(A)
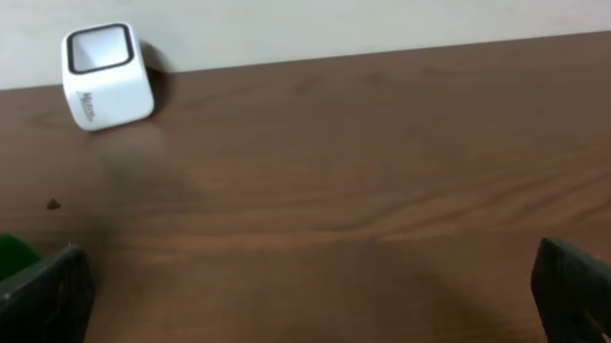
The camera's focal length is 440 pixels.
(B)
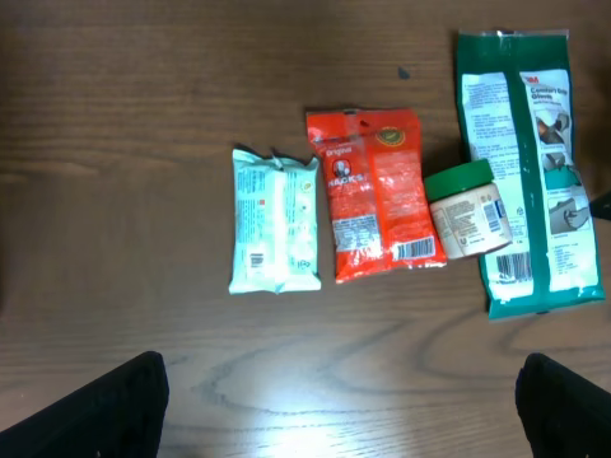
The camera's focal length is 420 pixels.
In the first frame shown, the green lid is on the left.
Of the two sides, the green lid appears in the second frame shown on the right.
